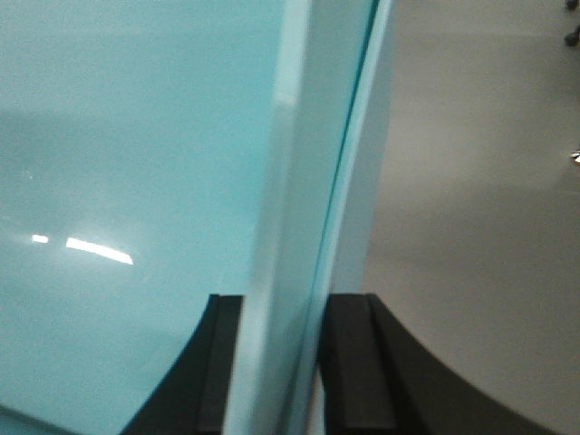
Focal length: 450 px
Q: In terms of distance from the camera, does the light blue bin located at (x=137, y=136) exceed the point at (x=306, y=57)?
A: yes
